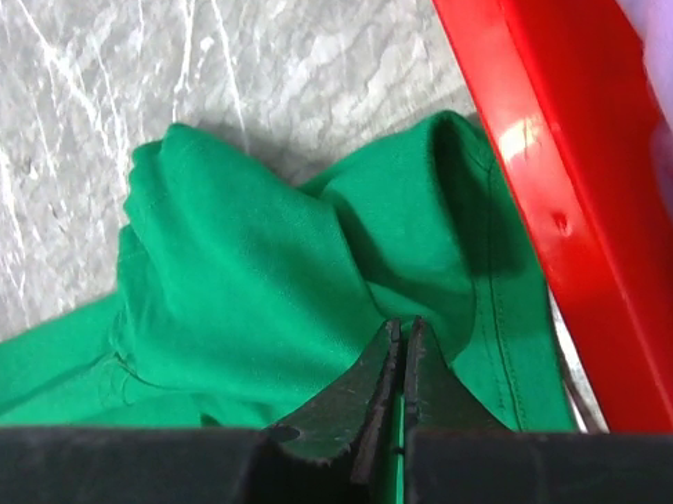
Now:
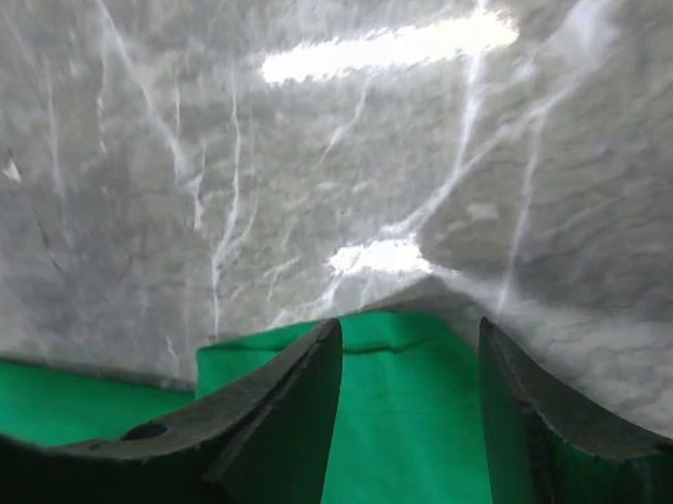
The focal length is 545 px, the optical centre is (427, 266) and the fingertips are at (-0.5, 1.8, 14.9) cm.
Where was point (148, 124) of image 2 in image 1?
[73, 97]
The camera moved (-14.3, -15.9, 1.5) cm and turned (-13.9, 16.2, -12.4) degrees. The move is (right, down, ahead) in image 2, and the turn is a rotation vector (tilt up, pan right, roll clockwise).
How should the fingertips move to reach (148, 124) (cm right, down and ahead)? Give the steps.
In image 1: (73, 97)
Lens distortion: small
Without the rotation = (73, 97) rotated by (13.9, -16.2, 12.4) degrees = (-206, -279)
Parallax in y = -279 - 124 = -403 px
Pixels from centre = -279 - 266 = -545 px
Depth = (focal length × move down - pixels from centre × move ahead) / parallax = (545 × (-15.9) - (-545) × 1.5) / (-403) = (-8665.5 - (-817.5)) / (-403) = -7848 / (-403) = 19.5 cm
Right of the camera = (x - centre x) × depth / focal length = (148 - 427) × 19.5 / 545 = -10.0 cm
Down from the camera = (y - centre y) × depth / focal length = (124 - 266) × 19.5 / 545 = -5.1 cm
Offset = (right, down, depth) - fingertips = (-10.0, -5.1, 19.5) - (-0.5, 1.8, 14.9) = (-9.5, -6.9, 4.6) cm
If I closed now, would that point be between the fingertips? no
